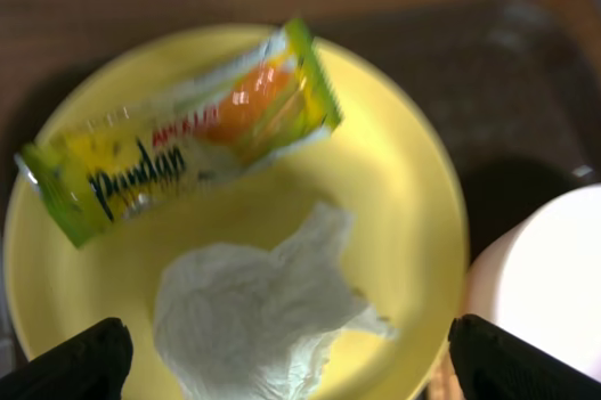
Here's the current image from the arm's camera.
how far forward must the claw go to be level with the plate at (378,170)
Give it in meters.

Approx. 0.101 meters.

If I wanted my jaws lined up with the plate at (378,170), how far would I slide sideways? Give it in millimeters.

45 millimeters right.

